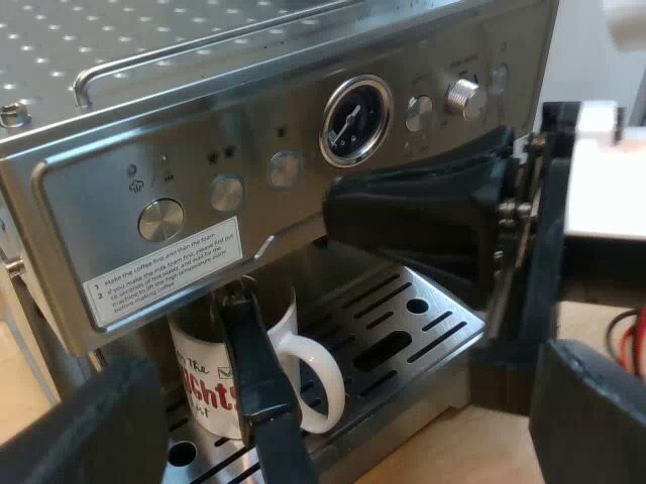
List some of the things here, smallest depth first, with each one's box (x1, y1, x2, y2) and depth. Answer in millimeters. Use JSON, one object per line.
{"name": "silver espresso machine", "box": [0, 0, 558, 484], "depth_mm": 228}
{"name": "white mug", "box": [170, 279, 345, 439], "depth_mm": 367}

